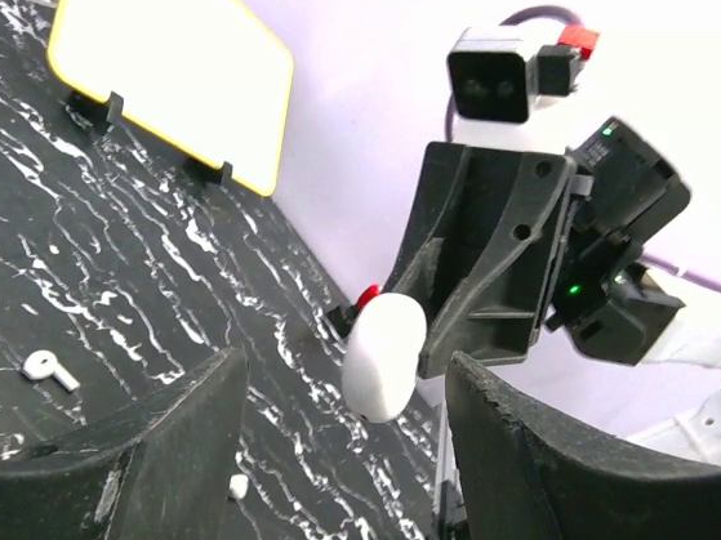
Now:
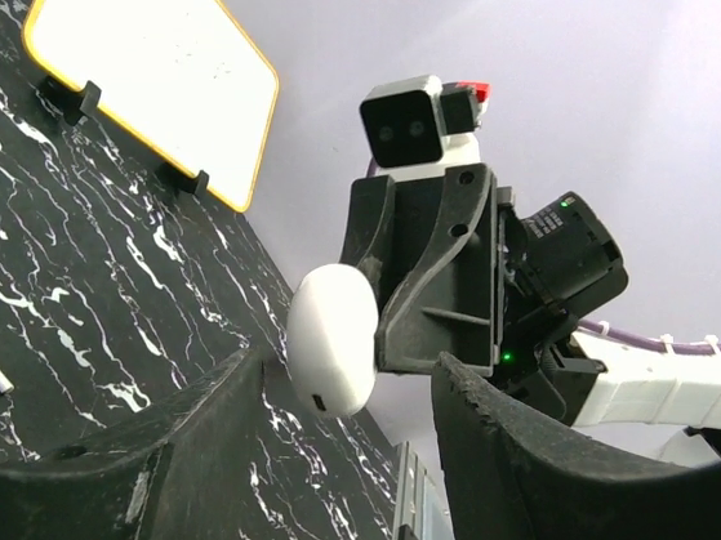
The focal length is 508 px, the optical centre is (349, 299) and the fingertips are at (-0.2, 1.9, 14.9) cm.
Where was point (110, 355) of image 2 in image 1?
[158, 347]
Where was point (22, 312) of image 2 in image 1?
[78, 318]
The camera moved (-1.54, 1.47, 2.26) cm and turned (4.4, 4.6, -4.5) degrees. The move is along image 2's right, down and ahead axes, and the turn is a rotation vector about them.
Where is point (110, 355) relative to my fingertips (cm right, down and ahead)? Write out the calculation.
In image 1: (158, 347)
Lens distortion: small
Without the rotation = (158, 347) rotated by (-4.4, -4.6, 4.5) degrees = (103, 372)
Parallax in y = 372 − 355 = 17 px
Pixels from centre = 372 − 299 = 73 px
Depth = (focal length × move down − pixels from centre × move ahead) ÷ parallax = (508 × 1.47 − 73 × 2.26) ÷ 17 = (746.76 − 164.98) ÷ 17 = 581.78 ÷ 17 = 34.2 cm
Right of the camera = (x − centre x) × depth ÷ focal length = (110 − 349) × 34.2 ÷ 508 = -16.1 cm
Down from the camera = (y − centre y) × depth ÷ focal length = (355 − 299) × 34.2 ÷ 508 = 3.8 cm
From the fingertips = (right, down, depth) − fingertips = (-16.1, 3.8, 34.2) − (-0.2, 1.9, 14.9) = (-15.9, 1.9, 19.3) cm
If I closed now, would that point be between the fingertips? no
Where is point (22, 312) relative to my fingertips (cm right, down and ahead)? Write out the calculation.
In image 1: (78, 318)
Lens distortion: small
Without the rotation = (78, 318) rotated by (-4.4, -4.6, 4.5) degrees = (20, 335)
Parallax in y = 335 − 312 = 23 px
Pixels from centre = 335 − 299 = 36 px
Depth = (focal length × move down − pixels from centre × move ahead) ÷ parallax = (508 × 1.47 − 36 × 2.26) ÷ 23 = (746.76 − 81.36) ÷ 23 = 665.4 ÷ 23 = 28.9 cm
Right of the camera ≈ -18.8 cm
Down from the camera ≈ 0.7 cm
From the fingertips = (right, down, depth) − fingertips = (-18.8, 0.7, 28.9) − (-0.2, 1.9, 14.9) = (-18.6, -1.2, 14.0) cm
If I closed now, would that point be between the fingertips? no
